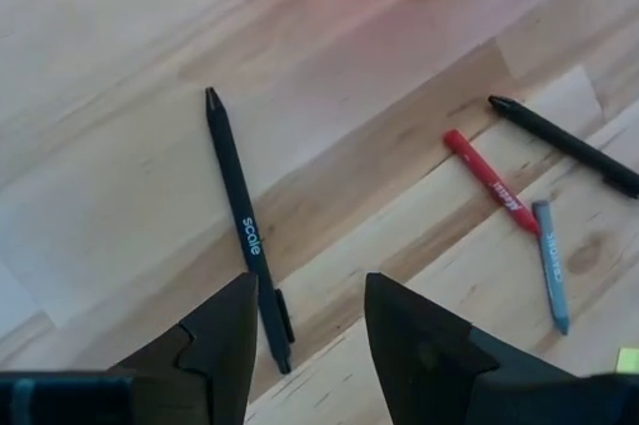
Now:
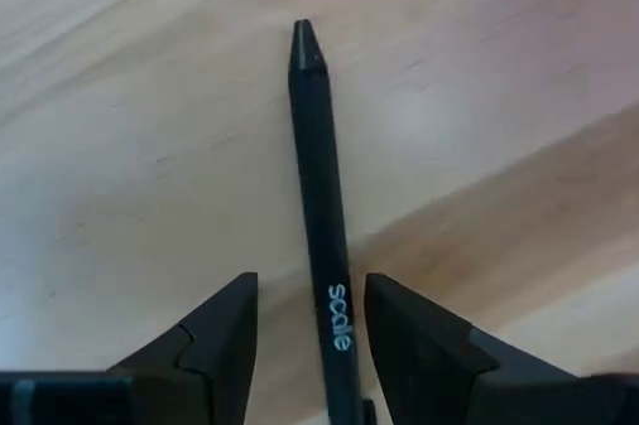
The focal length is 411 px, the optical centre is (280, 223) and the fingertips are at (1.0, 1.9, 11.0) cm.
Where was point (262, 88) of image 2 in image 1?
[190, 121]
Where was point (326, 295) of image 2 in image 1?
[242, 225]
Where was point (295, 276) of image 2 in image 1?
[225, 221]
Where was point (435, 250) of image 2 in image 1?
[298, 196]
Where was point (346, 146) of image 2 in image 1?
[242, 141]
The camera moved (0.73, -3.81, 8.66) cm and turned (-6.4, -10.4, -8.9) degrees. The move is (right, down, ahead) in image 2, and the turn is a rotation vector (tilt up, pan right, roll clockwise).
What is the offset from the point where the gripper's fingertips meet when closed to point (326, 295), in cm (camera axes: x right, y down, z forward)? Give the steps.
Match in image 1: (242, 225)
Lens distortion: small
Without the rotation = (242, 225) rotated by (6.4, 10.4, 8.9) degrees = (320, 179)
Shift in y = 179 - 295 = -116 px
Pixels from centre = 179 - 223 = -44 px
Depth = (focal length · move down - pixels from centre · move ahead) / shift = (411 · (-3.81) - (-44) · 8.66) / (-116) = (-1565.91 - (-381.04)) / (-116) = -1184.87 / (-116) = 10.2 cm
Right of the camera = (x - centre x) · depth / focal length = (326 - 280) · 10.2 / 411 = 1.1 cm
Down from the camera = (y - centre y) · depth / focal length = (295 - 223) · 10.2 / 411 = 1.8 cm
From the fingertips = (right, down, depth) - fingertips = (1.1, 1.8, 10.2) - (1.0, 1.9, 11.0) = (0.1, -0.1, -0.8) cm
Would the fingertips close on that exact spot? yes
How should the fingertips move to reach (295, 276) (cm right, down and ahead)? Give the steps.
Match in image 1: (225, 221)
Lens distortion: small
Without the rotation = (225, 221) rotated by (6.4, 10.4, 8.9) degrees = (304, 172)
Shift in y = 172 - 276 = -104 px
Pixels from centre = 172 - 223 = -51 px
Depth = (focal length · move down - pixels from centre · move ahead) / shift = (411 · (-3.81) - (-51) · 8.66) / (-104) = (-1565.91 - (-441.66)) / (-104) = -1124.25 / (-104) = 10.8 cm
Right of the camera = (x - centre x) · depth / focal length = (295 - 280) · 10.8 / 411 = 0.4 cm
Down from the camera = (y - centre y) · depth / focal length = (276 - 223) · 10.8 / 411 = 1.4 cm
From the fingertips = (right, down, depth) - fingertips = (0.4, 1.4, 10.8) - (1.0, 1.9, 11.0) = (-0.6, -0.5, -0.2) cm
Would the fingertips close on that exact spot? yes
